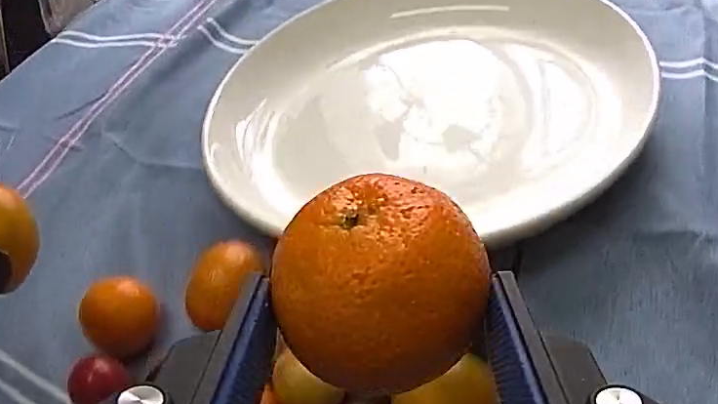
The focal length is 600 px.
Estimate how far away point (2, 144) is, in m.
0.437
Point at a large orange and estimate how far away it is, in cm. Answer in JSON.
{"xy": [380, 274], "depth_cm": 10.2}
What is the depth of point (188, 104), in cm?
42.4
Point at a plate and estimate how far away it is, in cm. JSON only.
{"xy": [505, 90], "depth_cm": 35.2}
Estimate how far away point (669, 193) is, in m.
0.260
